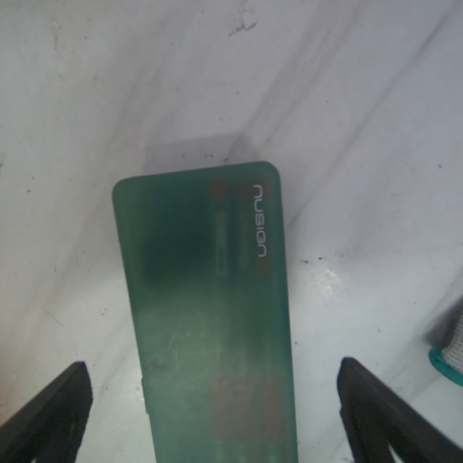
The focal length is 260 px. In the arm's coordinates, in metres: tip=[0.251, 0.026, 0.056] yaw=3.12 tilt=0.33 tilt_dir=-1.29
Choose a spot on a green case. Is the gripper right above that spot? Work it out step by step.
Green case: pixel (206, 280)
Spot straight below the gripper: (216, 342)
Gap right in the image ≈ -0.005 m
Gap up in the image ≈ 0.027 m
Image right, in the arm's axes = (cos(yaw), sin(yaw)) = (cos(3.12), sin(3.12)) = (-1.000, 0.022)
Image up, in the arm's axes = (-sin(yaw), cos(yaw)) = (-0.022, -1.000)
Move = gap right · image right + gap up · image up = -0.005 · (-1.000, 0.022) + 0.027 · (-0.022, -1.000) = (0.004, -0.027) m
Target = tip + move = (0.251, 0.026) + (0.004, -0.027) = (0.255, -0.001) m
Distance to move = √(0.004² + (-0.027)²) = 0.027 m
Lined up (within 0.02 m)? 0.027 ≥ 0.02, so no
